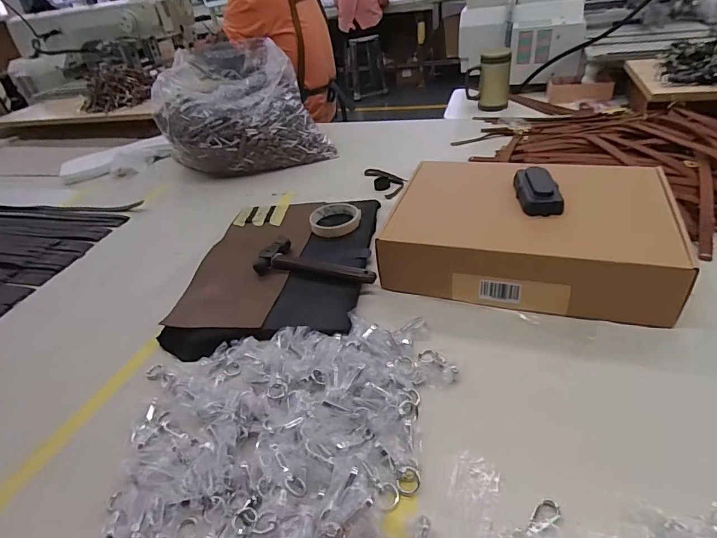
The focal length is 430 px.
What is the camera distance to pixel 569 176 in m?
0.650

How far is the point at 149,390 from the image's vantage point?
51.3cm

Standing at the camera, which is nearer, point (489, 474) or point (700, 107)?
point (489, 474)

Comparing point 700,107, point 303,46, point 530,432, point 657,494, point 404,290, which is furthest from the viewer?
point 303,46

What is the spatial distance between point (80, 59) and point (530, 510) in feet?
7.260

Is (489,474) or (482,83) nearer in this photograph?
(489,474)

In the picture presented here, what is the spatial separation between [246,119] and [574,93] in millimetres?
937

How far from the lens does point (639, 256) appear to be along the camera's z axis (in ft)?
1.598

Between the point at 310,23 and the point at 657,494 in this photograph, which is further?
the point at 310,23

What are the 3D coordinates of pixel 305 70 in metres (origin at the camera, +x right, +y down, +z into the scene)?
(-0.201, -0.755, 1.633)

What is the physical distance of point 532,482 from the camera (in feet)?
1.268

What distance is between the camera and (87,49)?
180.0 cm

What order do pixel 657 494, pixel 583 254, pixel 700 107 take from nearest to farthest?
pixel 657 494 < pixel 583 254 < pixel 700 107

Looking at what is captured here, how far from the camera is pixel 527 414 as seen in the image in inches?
17.51

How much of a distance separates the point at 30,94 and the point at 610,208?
6.631 ft

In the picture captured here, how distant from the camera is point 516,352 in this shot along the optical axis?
0.502 m

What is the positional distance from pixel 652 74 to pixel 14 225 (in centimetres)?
145.3

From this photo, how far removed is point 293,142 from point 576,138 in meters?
0.602

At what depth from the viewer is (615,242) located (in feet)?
1.670

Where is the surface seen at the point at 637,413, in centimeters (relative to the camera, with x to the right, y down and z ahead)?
(27.0, 14.0, 41.8)

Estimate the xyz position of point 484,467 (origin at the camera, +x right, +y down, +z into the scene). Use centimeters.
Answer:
(11.3, 17.8, 38.7)

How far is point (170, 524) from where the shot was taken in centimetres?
38.2

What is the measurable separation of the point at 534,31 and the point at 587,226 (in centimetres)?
98.7
